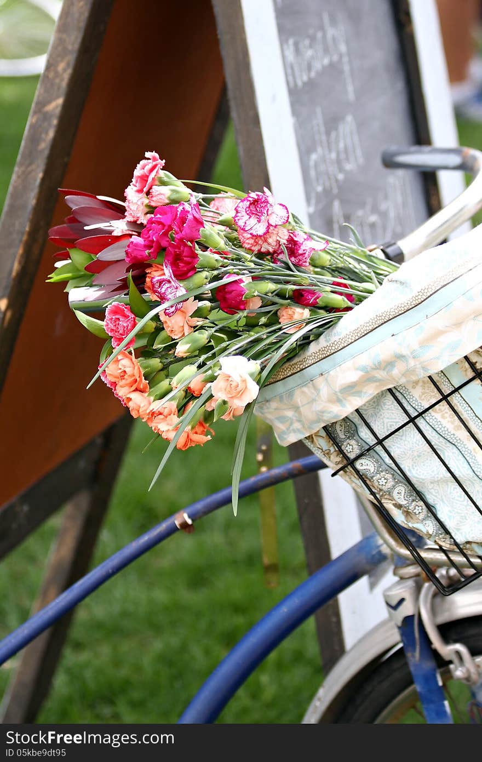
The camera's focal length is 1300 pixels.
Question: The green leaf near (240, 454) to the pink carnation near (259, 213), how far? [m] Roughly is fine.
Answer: 0.3

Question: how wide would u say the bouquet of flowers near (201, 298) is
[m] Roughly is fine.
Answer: 0.3

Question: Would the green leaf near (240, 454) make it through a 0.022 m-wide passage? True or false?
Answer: True

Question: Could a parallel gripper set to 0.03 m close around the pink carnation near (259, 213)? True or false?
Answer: False

